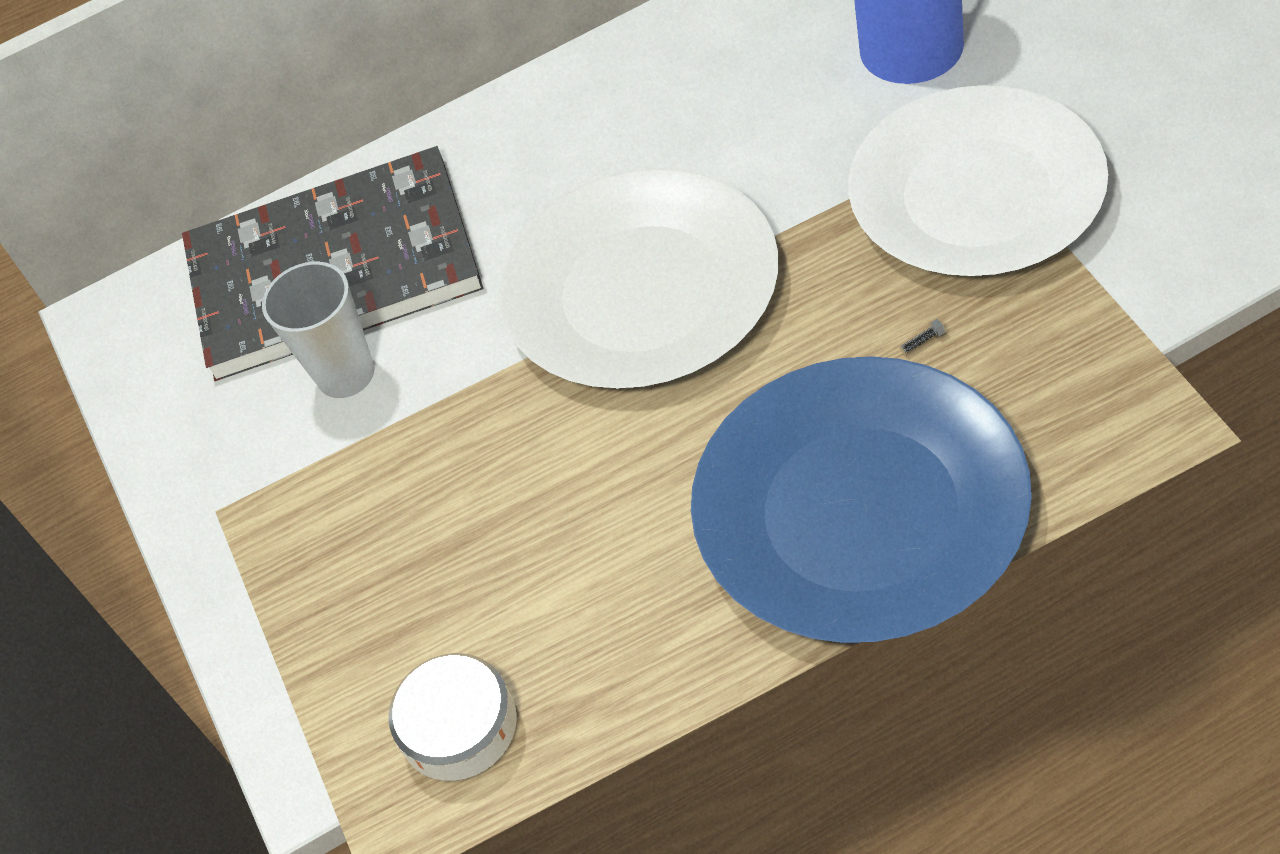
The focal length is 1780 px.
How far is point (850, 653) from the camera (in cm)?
214.9
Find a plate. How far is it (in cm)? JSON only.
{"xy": [638, 278], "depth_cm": 145.6}
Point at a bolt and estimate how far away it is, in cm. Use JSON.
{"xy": [924, 336], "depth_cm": 136.4}
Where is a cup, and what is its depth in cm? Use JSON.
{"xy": [327, 341], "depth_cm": 137.7}
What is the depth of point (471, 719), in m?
1.214
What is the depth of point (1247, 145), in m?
1.429
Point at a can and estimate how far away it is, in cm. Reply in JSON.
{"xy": [452, 717], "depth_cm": 121.8}
